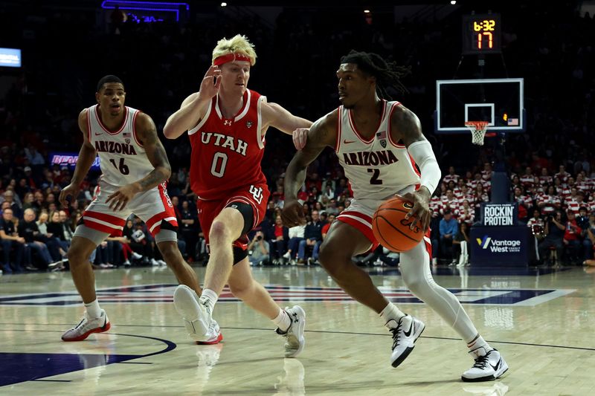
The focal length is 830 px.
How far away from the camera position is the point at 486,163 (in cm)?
1934

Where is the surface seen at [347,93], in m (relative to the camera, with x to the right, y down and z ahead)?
(0.29, -0.60, 4.82)

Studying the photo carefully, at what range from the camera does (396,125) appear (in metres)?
4.75

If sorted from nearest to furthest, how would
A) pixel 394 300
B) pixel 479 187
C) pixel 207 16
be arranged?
pixel 394 300 → pixel 479 187 → pixel 207 16

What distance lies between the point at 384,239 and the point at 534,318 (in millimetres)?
3494

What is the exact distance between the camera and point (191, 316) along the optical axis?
434cm

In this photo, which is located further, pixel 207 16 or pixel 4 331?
pixel 207 16

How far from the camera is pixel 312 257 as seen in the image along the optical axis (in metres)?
18.2

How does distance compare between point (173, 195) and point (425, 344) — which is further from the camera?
point (173, 195)

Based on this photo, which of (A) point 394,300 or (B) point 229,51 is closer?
(B) point 229,51

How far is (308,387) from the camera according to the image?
4324 millimetres

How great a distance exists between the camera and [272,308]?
5.55 m

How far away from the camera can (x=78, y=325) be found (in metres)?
6.26

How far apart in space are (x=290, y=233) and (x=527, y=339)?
500 inches

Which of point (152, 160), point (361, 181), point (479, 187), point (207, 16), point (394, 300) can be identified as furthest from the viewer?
point (207, 16)

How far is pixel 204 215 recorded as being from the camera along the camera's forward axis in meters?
5.58

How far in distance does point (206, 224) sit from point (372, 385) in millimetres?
1773

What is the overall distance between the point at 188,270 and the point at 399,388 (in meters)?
2.39

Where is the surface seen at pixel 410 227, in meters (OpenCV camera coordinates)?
(0.58, 0.15, 4.29)

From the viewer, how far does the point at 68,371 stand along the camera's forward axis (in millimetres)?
4781

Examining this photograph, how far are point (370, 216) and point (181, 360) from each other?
4.87ft

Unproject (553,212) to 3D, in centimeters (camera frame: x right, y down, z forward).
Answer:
(525, 30, 1705)

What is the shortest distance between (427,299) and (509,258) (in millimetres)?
11655
